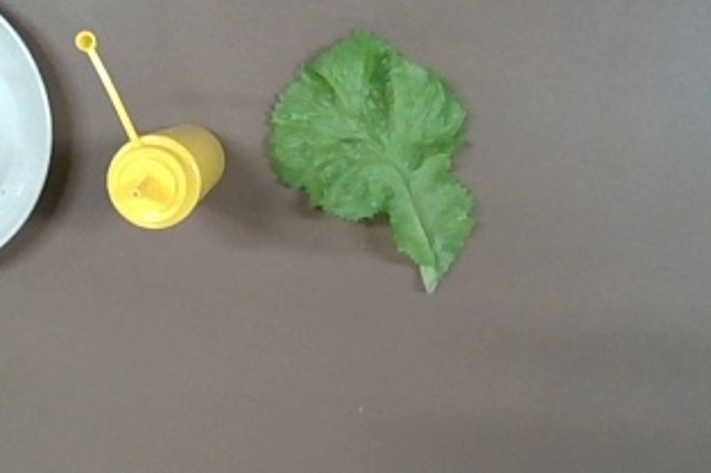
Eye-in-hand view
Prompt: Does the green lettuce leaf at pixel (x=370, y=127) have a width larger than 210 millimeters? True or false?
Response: false

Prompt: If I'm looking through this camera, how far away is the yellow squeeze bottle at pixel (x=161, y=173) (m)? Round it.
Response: 0.43 meters

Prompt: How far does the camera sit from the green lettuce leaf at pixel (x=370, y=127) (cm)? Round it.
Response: 56 centimeters

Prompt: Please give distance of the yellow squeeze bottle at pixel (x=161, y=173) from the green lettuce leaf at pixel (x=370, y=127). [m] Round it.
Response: 0.18 meters

